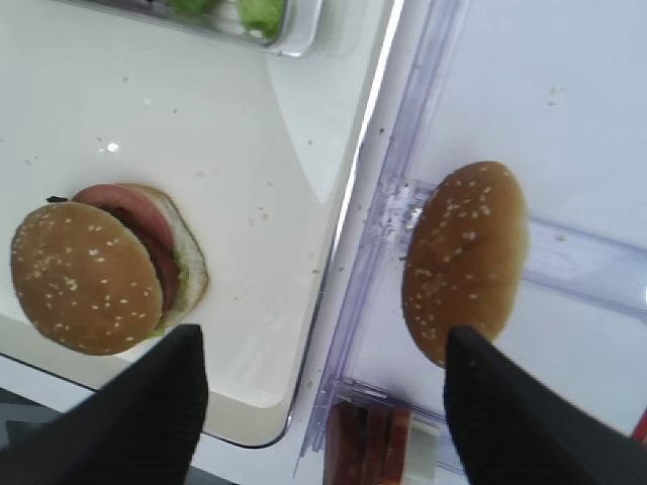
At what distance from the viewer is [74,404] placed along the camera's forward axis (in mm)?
360

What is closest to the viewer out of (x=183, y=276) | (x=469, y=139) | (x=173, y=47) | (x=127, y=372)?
(x=127, y=372)

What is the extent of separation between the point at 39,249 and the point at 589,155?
26.6 centimetres

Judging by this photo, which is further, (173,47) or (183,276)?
(183,276)

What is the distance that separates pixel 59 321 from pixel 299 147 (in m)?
0.152

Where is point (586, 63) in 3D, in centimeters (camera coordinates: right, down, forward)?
(11.3, -7.1, 21.7)

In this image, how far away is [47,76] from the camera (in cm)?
28.4

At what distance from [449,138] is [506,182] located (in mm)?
64

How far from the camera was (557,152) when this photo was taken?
23.1cm

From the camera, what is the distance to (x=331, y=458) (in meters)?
0.263

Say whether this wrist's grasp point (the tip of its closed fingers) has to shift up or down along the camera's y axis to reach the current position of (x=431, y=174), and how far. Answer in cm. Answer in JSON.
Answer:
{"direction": "up", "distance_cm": 6.0}

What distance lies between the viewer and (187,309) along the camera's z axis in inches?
11.56

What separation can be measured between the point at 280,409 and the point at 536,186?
199 mm

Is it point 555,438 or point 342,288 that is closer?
point 555,438

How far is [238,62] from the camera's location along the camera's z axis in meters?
0.254

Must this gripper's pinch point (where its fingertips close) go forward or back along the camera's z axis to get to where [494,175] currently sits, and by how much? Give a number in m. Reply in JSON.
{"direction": "forward", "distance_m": 0.068}

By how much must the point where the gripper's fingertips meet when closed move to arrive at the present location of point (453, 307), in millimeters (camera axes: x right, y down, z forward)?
(48, -3, 66)

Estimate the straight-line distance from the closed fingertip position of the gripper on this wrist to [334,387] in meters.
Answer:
0.191

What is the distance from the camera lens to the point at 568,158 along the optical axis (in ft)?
0.755

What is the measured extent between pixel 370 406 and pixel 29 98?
0.266m

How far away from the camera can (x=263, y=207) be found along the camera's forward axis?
0.275 metres

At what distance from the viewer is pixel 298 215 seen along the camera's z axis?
27.1 centimetres

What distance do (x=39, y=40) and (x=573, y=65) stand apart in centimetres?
27.7

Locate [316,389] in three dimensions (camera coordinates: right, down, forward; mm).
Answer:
(-6, 100, 303)

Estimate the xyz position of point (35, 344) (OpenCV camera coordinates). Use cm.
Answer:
(-19.5, 7.8, 33.4)

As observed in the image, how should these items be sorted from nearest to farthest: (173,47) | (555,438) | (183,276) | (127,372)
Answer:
(555,438) < (127,372) < (173,47) < (183,276)

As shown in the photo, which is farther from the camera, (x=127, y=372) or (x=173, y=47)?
(x=173, y=47)
